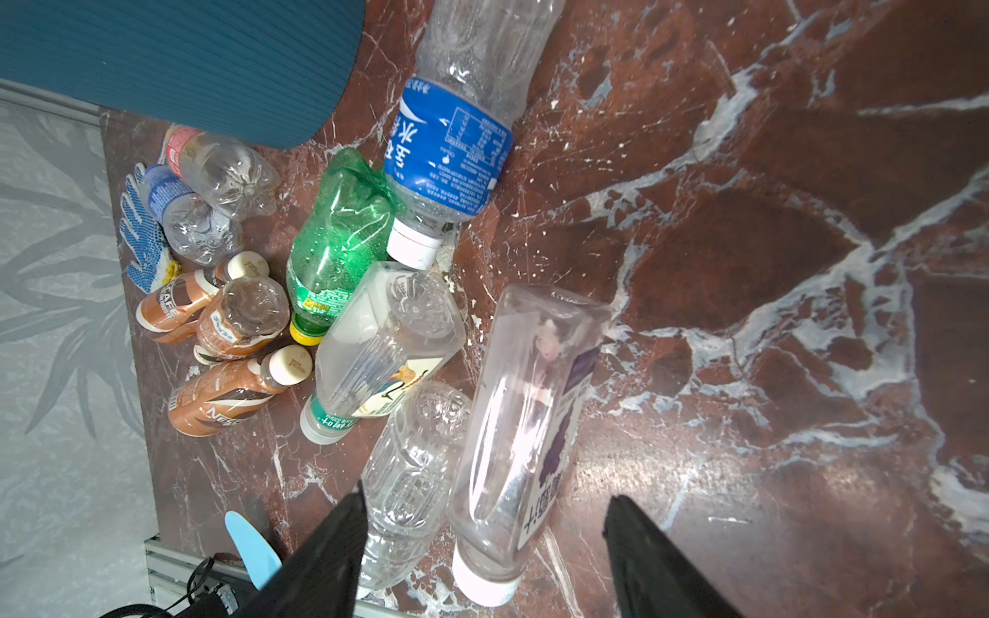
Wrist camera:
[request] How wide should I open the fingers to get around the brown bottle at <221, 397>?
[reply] 2 inches
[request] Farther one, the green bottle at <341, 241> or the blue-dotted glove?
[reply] The blue-dotted glove
